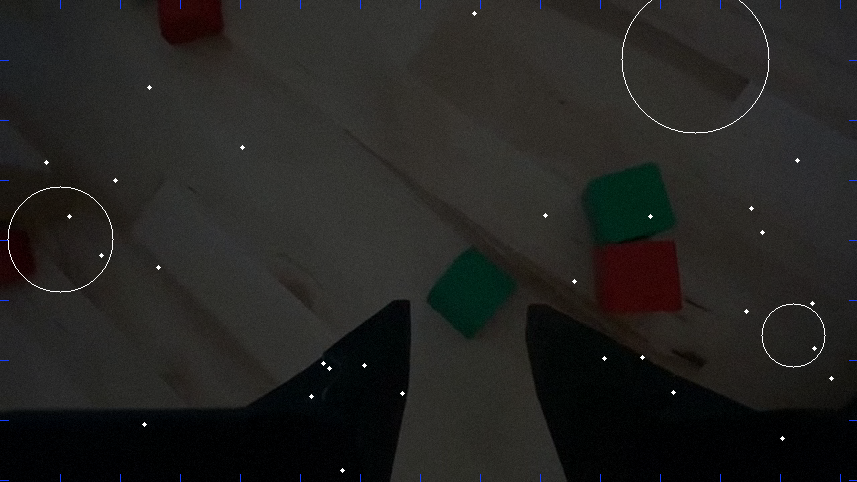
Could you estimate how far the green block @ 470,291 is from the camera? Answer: Roughly 8.4 in
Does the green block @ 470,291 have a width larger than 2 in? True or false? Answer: False
